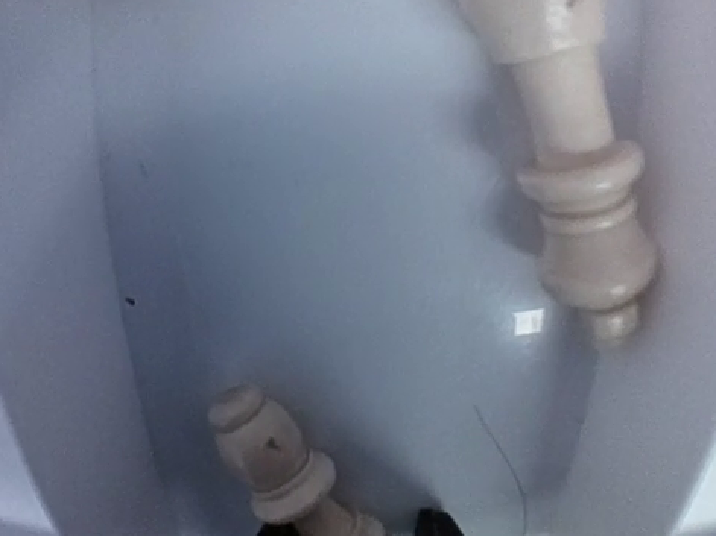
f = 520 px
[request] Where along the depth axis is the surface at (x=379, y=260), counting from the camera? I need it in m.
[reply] 0.072 m
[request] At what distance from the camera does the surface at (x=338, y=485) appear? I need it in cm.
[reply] 8.7 cm
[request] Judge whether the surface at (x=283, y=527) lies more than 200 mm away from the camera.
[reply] No
